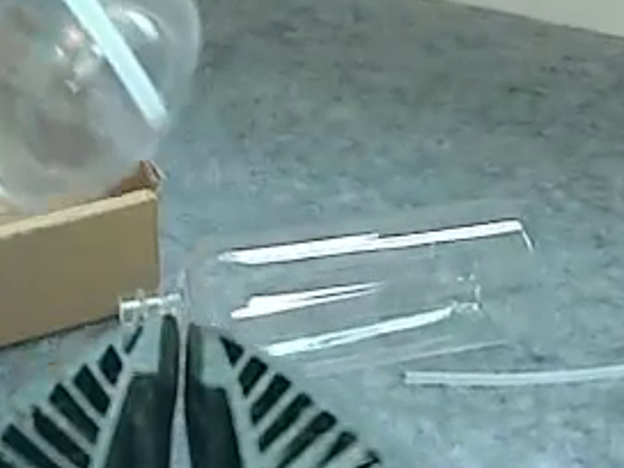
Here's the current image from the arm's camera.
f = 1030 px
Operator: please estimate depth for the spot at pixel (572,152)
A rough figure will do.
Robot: Looks like 15in.
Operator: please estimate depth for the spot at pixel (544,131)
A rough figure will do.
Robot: Looks like 15in.
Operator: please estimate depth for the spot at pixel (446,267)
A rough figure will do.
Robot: Looks like 13in.
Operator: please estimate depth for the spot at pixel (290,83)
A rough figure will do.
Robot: Looks like 16in.
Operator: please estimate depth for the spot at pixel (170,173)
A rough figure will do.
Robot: Looks like 14in.
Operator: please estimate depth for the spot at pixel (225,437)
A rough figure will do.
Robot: Looks like 4in.
